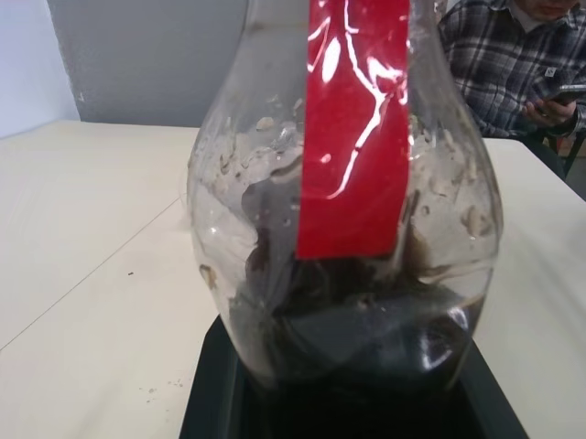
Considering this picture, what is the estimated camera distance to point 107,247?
30.6cm

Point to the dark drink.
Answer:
[366, 338]

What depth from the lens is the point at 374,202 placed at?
0.300 feet

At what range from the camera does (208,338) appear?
7.7 cm

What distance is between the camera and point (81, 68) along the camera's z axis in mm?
677

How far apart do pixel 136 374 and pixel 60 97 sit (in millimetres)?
708

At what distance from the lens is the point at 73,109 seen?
0.73 metres

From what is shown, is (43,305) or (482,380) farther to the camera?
(43,305)

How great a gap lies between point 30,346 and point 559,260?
38.9 cm

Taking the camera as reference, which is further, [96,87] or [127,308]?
[96,87]

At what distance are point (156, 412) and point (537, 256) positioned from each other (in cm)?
30.6

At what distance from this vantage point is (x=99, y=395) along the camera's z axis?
182 mm

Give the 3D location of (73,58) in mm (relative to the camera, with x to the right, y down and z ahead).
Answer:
(-410, -311, 674)

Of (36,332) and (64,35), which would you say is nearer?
(36,332)

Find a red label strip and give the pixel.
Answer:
[355, 129]

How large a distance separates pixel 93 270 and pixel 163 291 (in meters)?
0.07

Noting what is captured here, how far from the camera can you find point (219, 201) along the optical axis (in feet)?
0.54

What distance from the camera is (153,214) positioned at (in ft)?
1.17

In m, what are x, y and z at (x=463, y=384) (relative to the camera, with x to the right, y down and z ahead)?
(0.032, 0.030, 0.065)

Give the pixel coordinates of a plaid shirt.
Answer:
(513, 65)
